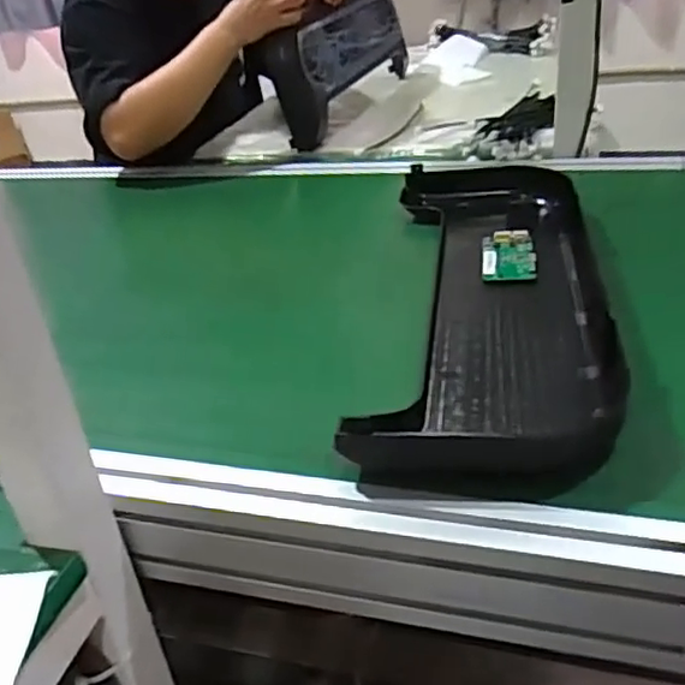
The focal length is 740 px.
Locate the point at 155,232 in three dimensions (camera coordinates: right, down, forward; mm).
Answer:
(-299, -176, 1183)

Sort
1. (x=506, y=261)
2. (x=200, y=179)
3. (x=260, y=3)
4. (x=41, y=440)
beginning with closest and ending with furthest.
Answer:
1. (x=41, y=440)
2. (x=506, y=261)
3. (x=260, y=3)
4. (x=200, y=179)

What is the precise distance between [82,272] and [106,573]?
2.514ft

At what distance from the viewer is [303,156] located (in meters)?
1.092

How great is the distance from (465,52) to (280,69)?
22.91 inches

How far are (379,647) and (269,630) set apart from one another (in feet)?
0.586

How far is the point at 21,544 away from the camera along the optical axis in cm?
47.4

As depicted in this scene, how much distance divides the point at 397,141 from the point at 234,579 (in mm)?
730

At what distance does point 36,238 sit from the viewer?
112.5cm

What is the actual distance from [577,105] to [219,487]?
69.3 centimetres

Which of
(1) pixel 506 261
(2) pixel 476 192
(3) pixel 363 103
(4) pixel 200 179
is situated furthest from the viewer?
(3) pixel 363 103

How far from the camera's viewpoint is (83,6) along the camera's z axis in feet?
3.476

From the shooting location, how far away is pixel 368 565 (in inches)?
21.20

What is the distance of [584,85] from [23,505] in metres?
0.797

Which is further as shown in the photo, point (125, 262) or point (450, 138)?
point (125, 262)

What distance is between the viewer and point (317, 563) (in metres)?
0.539

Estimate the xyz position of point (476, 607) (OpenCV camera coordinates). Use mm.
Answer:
(95, 188, 518)

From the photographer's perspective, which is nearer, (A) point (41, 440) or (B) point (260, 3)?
(A) point (41, 440)

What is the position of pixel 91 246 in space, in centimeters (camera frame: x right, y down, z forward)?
(-39.3, -15.0, 115.8)

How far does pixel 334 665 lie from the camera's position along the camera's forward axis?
3.554 feet

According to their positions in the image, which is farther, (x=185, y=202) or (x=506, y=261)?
(x=185, y=202)

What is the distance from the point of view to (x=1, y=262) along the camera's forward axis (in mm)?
386

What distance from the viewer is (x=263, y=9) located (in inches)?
40.39
